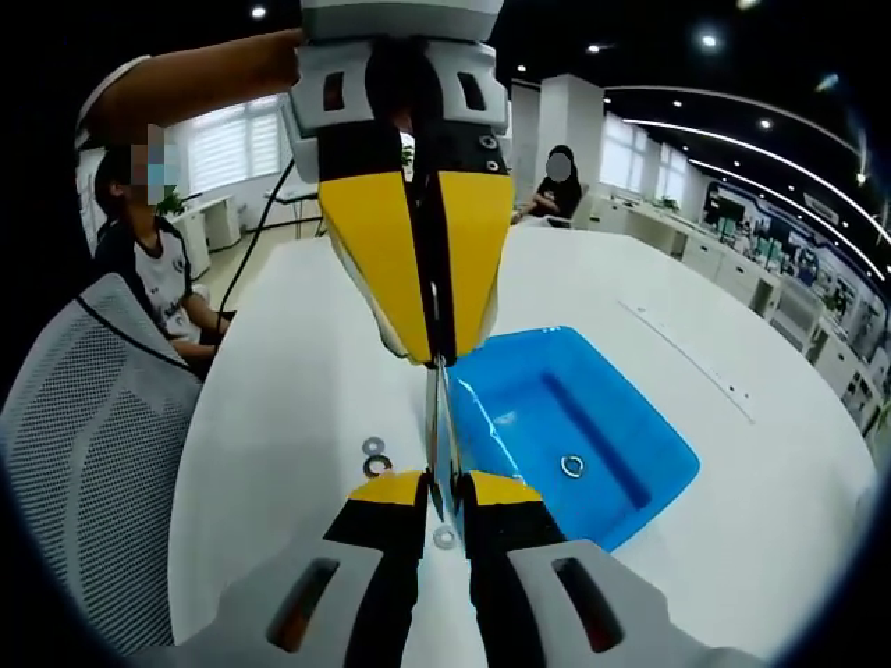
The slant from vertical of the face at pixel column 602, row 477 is 90°.
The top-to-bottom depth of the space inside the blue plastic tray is 0.049 m.
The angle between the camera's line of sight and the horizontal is 34°.
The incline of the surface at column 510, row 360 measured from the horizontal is 88°.
